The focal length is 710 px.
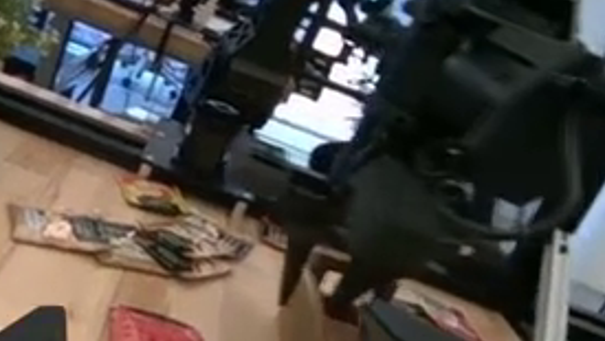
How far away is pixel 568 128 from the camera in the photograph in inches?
14.52

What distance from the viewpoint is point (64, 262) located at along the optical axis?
1.609 ft

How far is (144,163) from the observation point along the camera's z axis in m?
0.729

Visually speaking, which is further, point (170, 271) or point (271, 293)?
point (271, 293)

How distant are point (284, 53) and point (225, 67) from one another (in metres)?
0.059

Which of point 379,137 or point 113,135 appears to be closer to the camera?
point 379,137

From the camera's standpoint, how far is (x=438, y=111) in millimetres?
392

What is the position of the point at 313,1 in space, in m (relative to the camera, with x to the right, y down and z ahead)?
(0.006, -0.155, 0.683)

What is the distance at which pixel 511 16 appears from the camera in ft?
1.336

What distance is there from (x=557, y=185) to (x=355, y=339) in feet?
0.591

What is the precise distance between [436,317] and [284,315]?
0.170 metres

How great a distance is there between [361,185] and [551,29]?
12.8 centimetres

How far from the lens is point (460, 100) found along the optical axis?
37.8cm

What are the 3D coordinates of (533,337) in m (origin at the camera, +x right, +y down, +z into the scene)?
(0.229, 0.171, 0.775)

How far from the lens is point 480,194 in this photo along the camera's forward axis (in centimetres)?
38.2

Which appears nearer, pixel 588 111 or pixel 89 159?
pixel 588 111

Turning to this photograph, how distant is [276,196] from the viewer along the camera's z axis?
1.454 feet

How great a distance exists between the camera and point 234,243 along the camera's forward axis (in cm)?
65.8

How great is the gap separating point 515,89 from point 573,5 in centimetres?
9.3

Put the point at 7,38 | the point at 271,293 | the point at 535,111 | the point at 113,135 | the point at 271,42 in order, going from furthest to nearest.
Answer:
the point at 113,135
the point at 271,42
the point at 271,293
the point at 7,38
the point at 535,111

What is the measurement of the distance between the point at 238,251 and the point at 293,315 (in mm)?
128

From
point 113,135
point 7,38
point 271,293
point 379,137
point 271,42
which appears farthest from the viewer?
point 113,135

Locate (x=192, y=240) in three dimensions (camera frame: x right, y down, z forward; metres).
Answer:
(-0.096, 0.061, 0.614)
